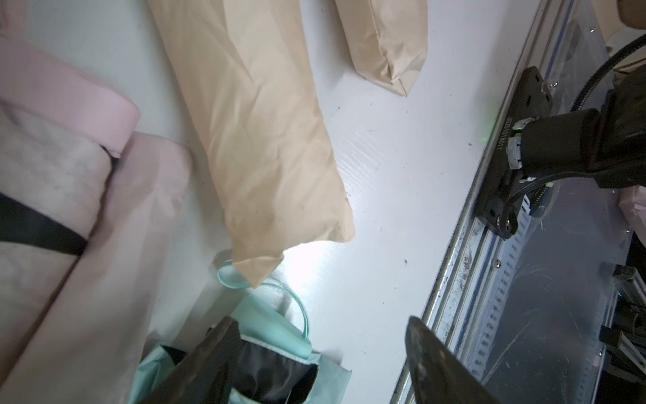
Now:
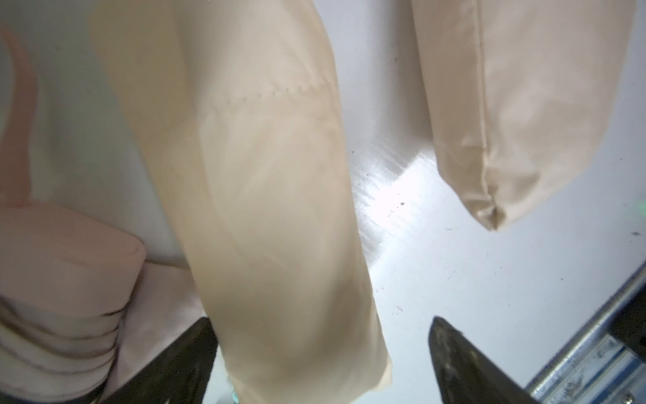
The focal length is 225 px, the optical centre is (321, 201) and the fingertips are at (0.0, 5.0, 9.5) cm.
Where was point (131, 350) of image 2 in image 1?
[115, 208]
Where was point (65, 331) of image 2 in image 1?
[69, 151]
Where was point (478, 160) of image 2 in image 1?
[375, 40]
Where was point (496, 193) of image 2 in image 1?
[387, 54]
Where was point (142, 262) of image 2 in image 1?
[133, 129]
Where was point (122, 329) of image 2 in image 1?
[111, 185]
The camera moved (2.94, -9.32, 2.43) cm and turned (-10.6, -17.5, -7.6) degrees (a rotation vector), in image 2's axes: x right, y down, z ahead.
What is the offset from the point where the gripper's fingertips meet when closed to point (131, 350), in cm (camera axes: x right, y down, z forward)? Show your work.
Same point in image 1: (115, 208)
Lens distortion: small
Corrected for the turn = (115, 208) rotated by (10.6, 17.5, 7.6) degrees = (217, 150)
Shift in y = 150 - 350 = -200 px
Pixels from centre = 150 - 201 = -51 px
Depth = (focal length × move down - pixels from centre × move ahead) / shift = (225 × (-9.32) - (-51) × 2.43) / (-200) = (-2097 - (-123.93)) / (-200) = -1973.07 / (-200) = 9.9 cm
Right of the camera ≈ -8.4 cm
Down from the camera ≈ 6.2 cm
Offset = (right, down, depth) - fingertips = (-8.4, 6.2, 9.9) - (0.0, 5.0, 9.5) = (-8.4, 1.2, 0.4) cm
Would closing now pinch that exact spot? no
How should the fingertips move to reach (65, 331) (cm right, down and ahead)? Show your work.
Same point in image 1: (69, 151)
Lens distortion: small
Corrected for the turn = (69, 151) rotated by (10.6, 17.5, 7.6) degrees = (186, 98)
Shift in y = 98 - 331 = -233 px
Pixels from centre = 98 - 201 = -103 px
Depth = (focal length × move down - pixels from centre × move ahead) / shift = (225 × (-9.32) - (-103) × 2.43) / (-233) = (-2097 - (-250.29)) / (-233) = -1846.71 / (-233) = 7.9 cm
Right of the camera ≈ -9.1 cm
Down from the camera ≈ 4.3 cm
Offset = (right, down, depth) - fingertips = (-9.1, 4.3, 7.9) - (0.0, 5.0, 9.5) = (-9.1, -0.7, -1.6) cm
Would closing now pinch that exact spot? no
